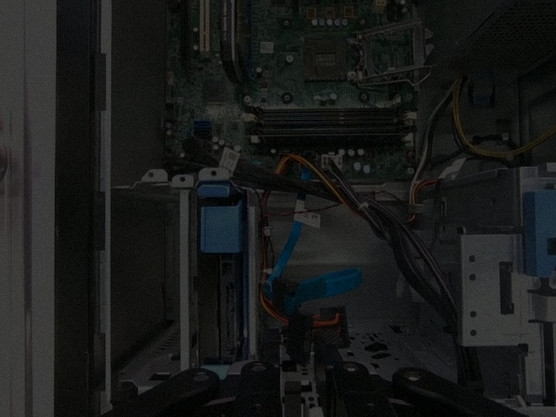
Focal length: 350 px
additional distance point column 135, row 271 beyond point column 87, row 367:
9.2 centimetres
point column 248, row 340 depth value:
20.4 centimetres
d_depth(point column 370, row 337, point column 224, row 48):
5.1 centimetres
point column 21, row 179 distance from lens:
36.2 centimetres
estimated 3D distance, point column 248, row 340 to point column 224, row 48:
21.8 centimetres
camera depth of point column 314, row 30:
33.8 centimetres
